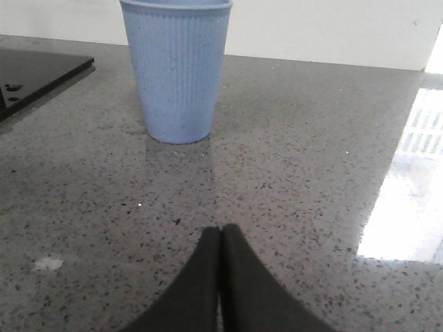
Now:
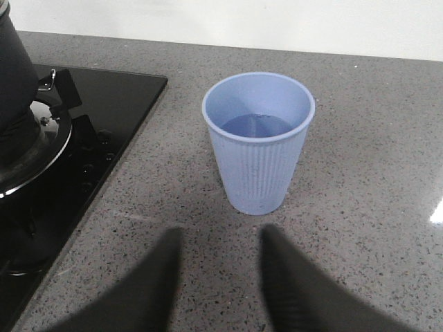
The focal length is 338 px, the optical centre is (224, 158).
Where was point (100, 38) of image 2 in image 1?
[28, 37]
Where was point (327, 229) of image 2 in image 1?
[252, 152]
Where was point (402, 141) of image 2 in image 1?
[322, 103]
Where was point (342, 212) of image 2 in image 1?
[267, 142]
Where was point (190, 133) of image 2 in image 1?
[113, 93]
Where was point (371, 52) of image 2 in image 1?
[291, 56]
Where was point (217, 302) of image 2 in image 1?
[123, 204]
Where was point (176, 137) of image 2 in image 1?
[97, 95]
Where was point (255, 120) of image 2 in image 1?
hidden
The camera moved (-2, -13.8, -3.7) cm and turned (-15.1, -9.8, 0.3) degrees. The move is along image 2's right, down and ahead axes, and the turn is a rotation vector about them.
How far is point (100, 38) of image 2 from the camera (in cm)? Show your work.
In image 1: (28, 37)
Lens distortion: small
With the camera's turn undone = (28, 37) rotated by (15.1, 9.8, -0.3) degrees = (78, -59)
Shift in y = -59 - 38 = -97 px
Pixels from centre = -59 - 158 = -217 px
Depth = (focal length · move down - pixels from centre · move ahead) / shift = (338 · (-13.8) - (-217) · (-3.7)) / (-97) = (-4664.4 - 802.9) / (-97) = -5467.3 / (-97) = 56.4 cm
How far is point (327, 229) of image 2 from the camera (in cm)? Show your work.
In image 1: (252, 152)
Lens distortion: small
With the camera's turn undone = (252, 152) rotated by (15.1, 9.8, -0.3) degrees = (314, 58)
Shift in y = 58 - 229 = -171 px
Pixels from centre = 58 - 158 = -100 px
Depth = (focal length · move down - pixels from centre · move ahead) / shift = (338 · (-13.8) - (-100) · (-3.7)) / (-171) = (-4664.4 - 370) / (-171) = -5034.4 / (-171) = 29.4 cm
